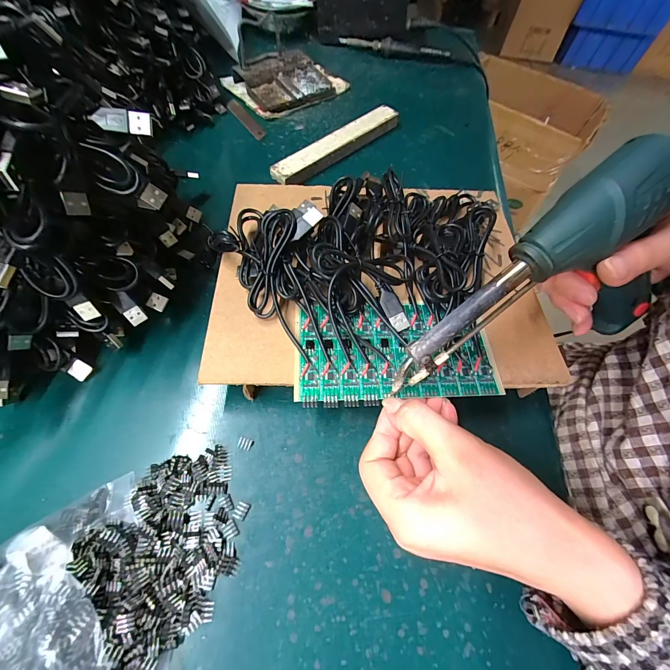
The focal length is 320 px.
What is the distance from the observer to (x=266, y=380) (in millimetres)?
215

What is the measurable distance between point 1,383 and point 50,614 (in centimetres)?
14.7

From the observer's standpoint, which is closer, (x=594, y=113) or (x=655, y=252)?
(x=655, y=252)

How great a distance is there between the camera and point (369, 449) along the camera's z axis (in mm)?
197

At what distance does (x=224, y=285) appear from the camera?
9.94 inches

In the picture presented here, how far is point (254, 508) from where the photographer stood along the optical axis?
0.680 ft

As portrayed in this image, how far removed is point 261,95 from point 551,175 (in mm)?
992

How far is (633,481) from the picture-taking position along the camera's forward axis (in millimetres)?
226

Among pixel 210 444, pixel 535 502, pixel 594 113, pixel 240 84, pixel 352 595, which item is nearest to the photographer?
pixel 535 502

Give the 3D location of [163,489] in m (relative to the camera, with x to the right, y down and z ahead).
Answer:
(-0.108, 0.097, 0.200)

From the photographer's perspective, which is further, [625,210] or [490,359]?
[490,359]

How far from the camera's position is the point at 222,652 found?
173 millimetres

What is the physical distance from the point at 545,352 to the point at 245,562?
9.80 inches

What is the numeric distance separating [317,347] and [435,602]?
170mm

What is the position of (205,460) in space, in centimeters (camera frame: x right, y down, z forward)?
(-8.8, 8.5, 21.6)

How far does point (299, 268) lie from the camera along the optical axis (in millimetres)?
246

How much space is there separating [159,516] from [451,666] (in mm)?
185

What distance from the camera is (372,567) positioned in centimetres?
19.5

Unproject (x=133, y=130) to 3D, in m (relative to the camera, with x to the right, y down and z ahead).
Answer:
(-0.124, -0.126, 0.197)

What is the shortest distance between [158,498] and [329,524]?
0.356 ft

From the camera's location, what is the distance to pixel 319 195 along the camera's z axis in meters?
0.312

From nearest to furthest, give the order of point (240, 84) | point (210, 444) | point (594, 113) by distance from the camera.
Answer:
point (210, 444) → point (240, 84) → point (594, 113)

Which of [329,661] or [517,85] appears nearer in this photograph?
[329,661]
